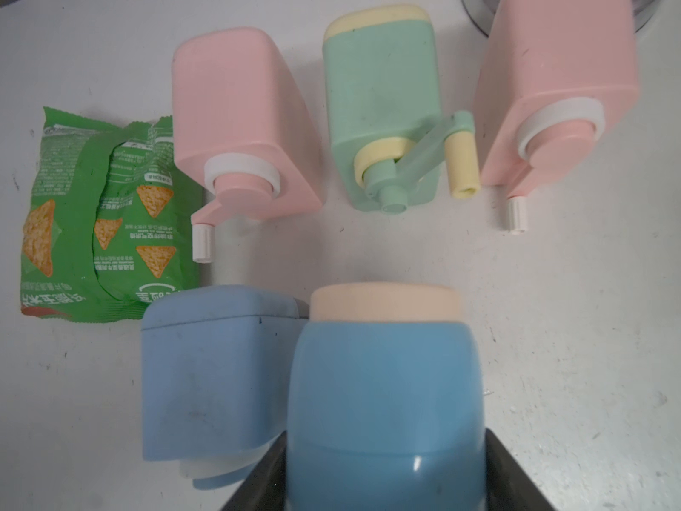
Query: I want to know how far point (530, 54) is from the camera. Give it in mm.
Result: 126 mm.
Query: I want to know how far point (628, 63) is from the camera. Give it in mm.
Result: 117 mm.
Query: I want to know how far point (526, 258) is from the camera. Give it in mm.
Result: 178 mm.
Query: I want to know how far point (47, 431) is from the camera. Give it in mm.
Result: 225 mm.
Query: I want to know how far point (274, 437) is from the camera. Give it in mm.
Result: 122 mm.
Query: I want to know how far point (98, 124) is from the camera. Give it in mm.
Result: 239 mm.
